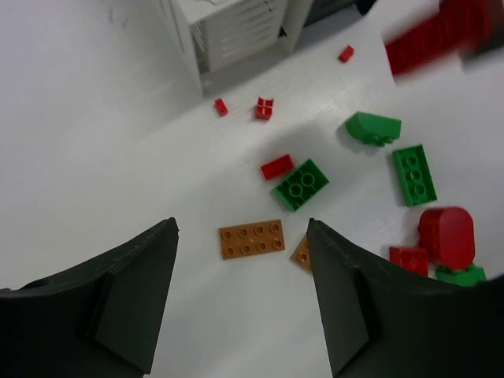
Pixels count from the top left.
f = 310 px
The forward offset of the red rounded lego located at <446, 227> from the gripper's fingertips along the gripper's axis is 8 centimetres.
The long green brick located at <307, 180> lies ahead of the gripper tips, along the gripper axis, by 13 centimetres.
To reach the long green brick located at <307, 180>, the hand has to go right.
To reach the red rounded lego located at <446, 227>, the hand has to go right.
